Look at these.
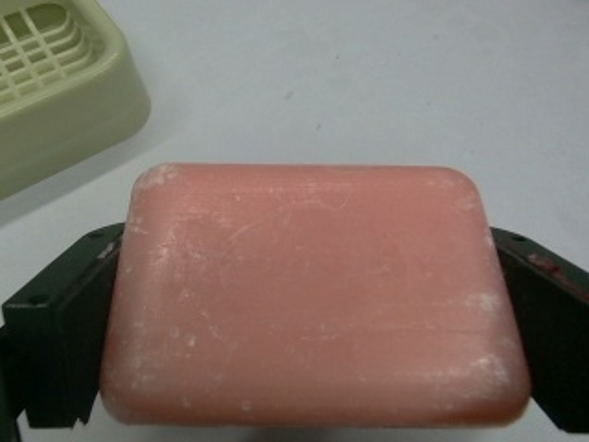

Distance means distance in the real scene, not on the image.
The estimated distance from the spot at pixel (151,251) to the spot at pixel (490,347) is 6 cm.
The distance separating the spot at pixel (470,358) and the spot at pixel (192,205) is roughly 6 cm.
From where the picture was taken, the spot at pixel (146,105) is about 17 cm away.
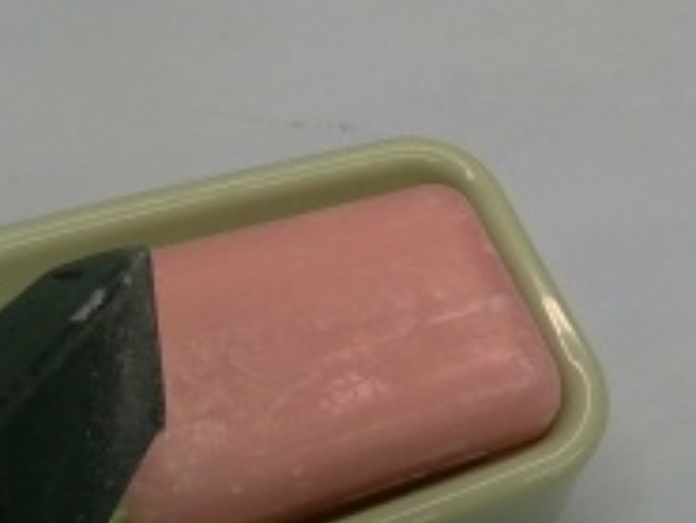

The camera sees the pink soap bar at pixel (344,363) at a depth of 14 cm.
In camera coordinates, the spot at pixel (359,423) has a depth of 14 cm.
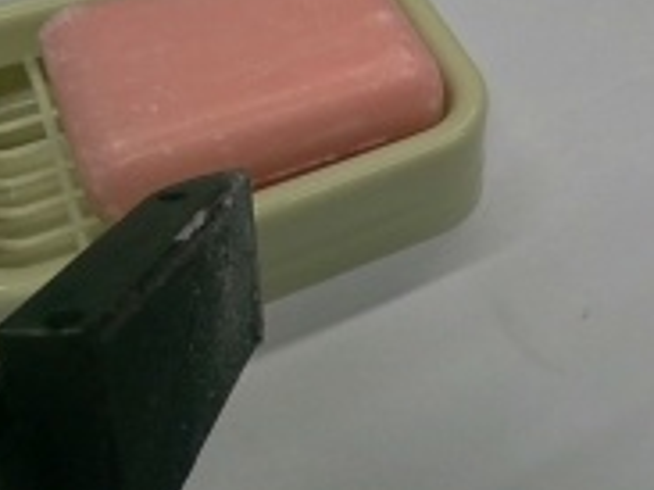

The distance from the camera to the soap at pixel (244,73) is 17 cm.
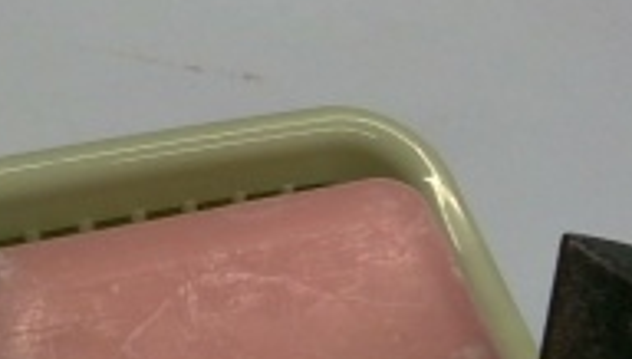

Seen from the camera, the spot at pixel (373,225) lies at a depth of 11 cm.
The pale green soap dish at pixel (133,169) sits 12 cm from the camera.
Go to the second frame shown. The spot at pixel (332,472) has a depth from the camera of 14 cm.
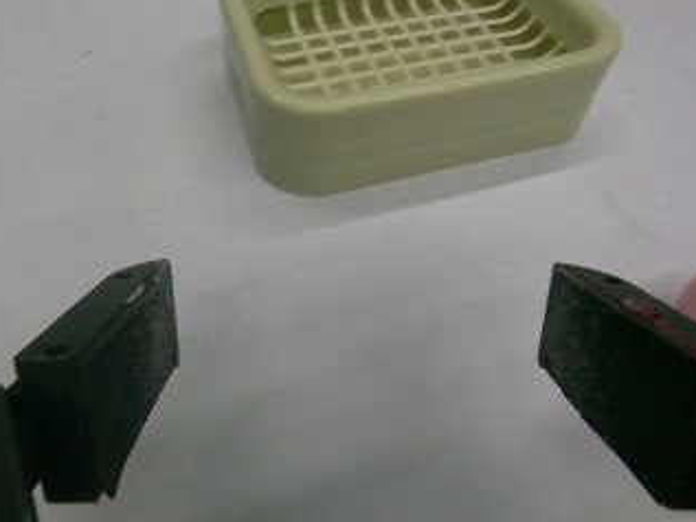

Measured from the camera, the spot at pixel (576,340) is 9 cm away.
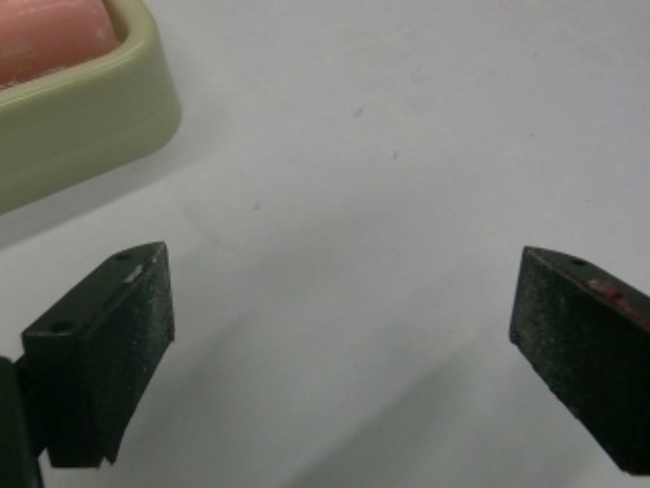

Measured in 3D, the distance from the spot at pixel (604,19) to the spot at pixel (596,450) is 19 cm.
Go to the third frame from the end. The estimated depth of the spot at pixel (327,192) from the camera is 11 cm.
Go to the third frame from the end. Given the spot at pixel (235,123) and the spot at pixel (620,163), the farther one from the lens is the spot at pixel (620,163).
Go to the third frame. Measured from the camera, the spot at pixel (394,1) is 18 cm away.
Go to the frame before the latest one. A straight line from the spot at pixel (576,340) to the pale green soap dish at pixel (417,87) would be 8 cm long.
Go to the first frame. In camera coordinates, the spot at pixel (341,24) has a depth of 21 cm.
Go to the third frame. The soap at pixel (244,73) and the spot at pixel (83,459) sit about 11 cm from each other.
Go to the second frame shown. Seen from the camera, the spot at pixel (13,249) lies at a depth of 17 cm.
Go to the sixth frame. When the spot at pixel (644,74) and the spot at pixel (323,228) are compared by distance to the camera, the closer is the spot at pixel (323,228).
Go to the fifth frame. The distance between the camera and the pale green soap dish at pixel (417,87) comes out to 14 cm.
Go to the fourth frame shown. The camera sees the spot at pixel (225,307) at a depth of 10 cm.
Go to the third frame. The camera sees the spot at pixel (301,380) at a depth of 18 cm.
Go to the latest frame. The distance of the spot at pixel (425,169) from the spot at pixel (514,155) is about 3 cm.
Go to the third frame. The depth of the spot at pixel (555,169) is 20 cm.
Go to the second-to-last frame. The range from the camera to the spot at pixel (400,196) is 16 cm.
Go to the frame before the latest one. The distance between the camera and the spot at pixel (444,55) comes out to 18 cm.
